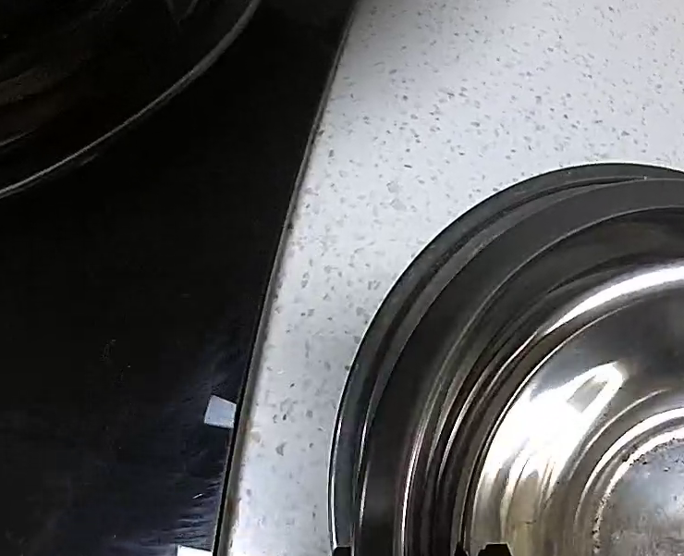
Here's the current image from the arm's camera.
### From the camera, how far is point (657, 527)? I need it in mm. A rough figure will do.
121 millimetres

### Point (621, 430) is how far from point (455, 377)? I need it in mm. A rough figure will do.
56 millimetres

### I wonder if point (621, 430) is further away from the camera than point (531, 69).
no

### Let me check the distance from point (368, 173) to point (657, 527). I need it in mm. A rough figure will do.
130 millimetres

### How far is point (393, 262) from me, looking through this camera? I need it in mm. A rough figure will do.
154 millimetres

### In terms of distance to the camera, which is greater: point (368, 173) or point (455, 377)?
point (368, 173)

